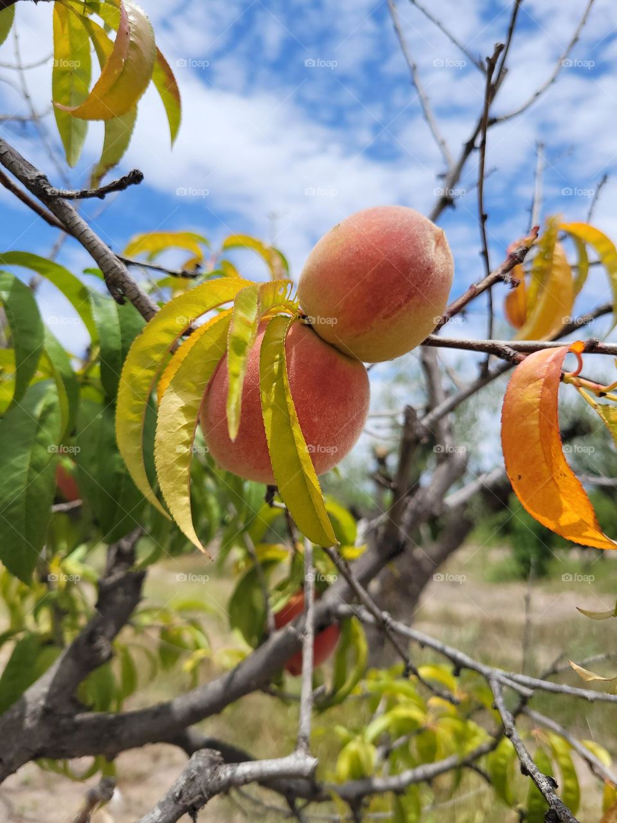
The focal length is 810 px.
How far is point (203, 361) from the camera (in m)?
0.320
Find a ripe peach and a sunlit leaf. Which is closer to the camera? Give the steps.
Ripe peach: at (313, 402), depth ≈ 34.3 cm
Sunlit leaf: at (186, 420), depth ≈ 31.1 cm
Depths: 31.1 < 34.3
Answer: sunlit leaf
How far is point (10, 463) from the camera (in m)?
0.387
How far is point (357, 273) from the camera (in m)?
0.347
